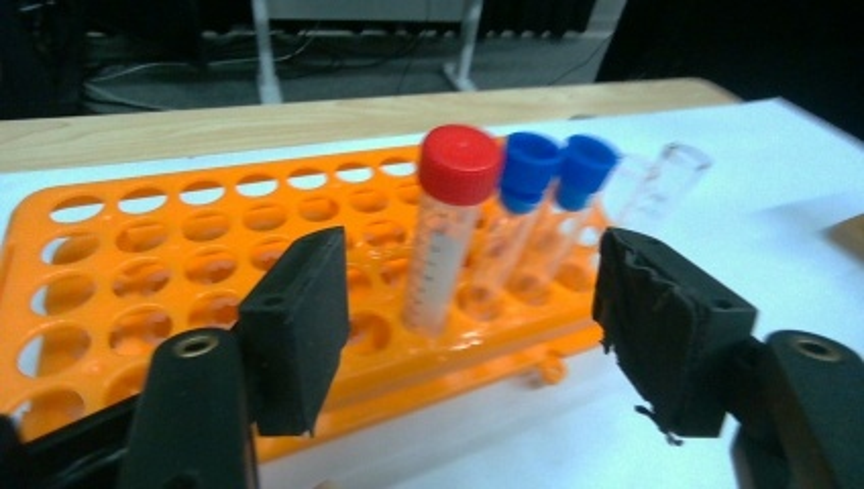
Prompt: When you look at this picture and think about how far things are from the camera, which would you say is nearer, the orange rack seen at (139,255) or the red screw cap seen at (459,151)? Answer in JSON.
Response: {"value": "red screw cap"}

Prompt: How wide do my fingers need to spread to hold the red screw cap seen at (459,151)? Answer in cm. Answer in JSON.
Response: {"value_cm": 2.0}

